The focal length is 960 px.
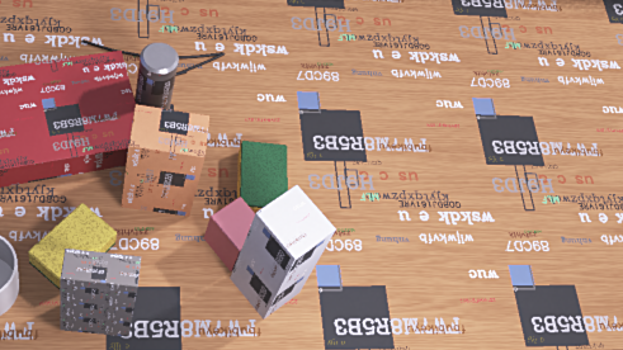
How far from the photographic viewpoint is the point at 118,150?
132.3 centimetres

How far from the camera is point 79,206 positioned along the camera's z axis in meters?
1.286

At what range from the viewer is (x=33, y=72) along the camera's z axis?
53.09 inches

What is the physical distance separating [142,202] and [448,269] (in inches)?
17.70

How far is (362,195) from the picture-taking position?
4.709 ft

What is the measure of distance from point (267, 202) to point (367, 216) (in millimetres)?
159

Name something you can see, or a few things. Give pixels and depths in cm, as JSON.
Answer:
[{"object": "block", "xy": [230, 231], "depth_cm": 127.8}, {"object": "box", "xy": [98, 292], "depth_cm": 112.1}, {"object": "sponge", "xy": [262, 173], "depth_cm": 137.6}]

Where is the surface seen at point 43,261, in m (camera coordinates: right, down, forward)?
(-0.347, 0.113, 1.238)

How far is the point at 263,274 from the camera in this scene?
122.8cm

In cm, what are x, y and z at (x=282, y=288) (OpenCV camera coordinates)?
(-3.7, 14.3, 122.3)

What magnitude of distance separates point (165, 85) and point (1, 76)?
233mm

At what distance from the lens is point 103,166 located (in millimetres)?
1351

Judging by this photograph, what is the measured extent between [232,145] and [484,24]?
513 millimetres

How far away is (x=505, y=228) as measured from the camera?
1.464 metres

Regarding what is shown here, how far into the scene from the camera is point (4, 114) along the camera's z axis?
1.307 m
